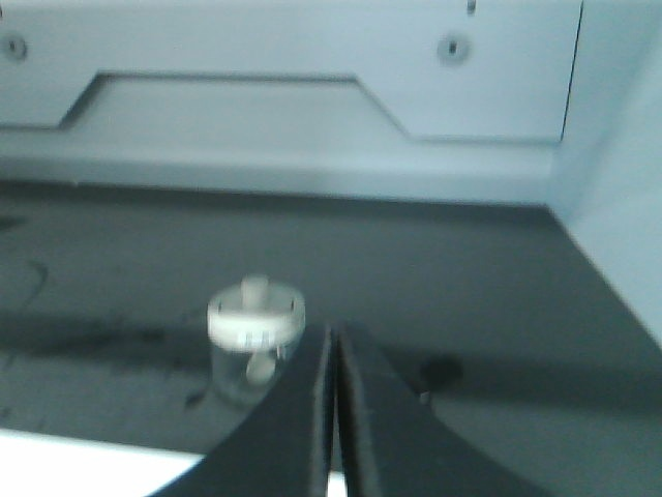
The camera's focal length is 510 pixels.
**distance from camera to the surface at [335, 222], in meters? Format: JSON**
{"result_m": 0.885}

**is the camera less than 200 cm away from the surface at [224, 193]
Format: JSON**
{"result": true}

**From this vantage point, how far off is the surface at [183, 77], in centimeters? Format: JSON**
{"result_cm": 100.8}

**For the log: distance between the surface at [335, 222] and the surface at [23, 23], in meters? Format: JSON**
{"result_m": 0.737}

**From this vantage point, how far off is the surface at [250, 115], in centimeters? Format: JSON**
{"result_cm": 101.5}

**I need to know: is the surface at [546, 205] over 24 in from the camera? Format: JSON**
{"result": true}

